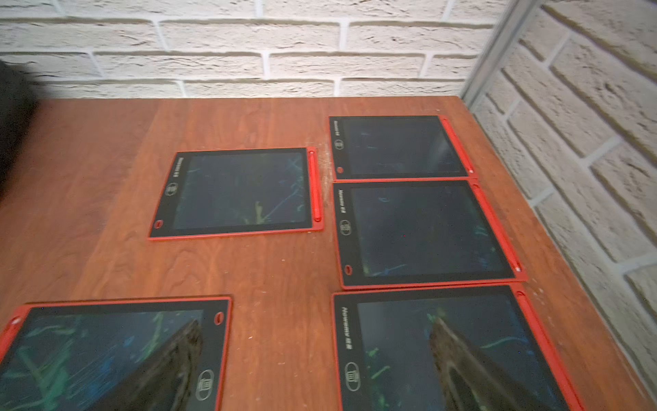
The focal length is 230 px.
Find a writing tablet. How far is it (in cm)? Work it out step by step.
Location: (238, 192)
Opposite edges: (161, 196), (319, 187)
Size in pixels = sqrt((319 - 161)^2 + (196 - 187)^2) = 158 px
Physical size: about 21.7 cm
Depth = focal length * physical size / size in pixels = 230 * 21.7 / 158 = 31.6 cm
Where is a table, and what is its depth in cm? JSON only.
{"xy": [277, 271], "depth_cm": 26.8}
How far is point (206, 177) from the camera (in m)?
0.334
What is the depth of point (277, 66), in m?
0.418
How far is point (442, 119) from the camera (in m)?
0.432
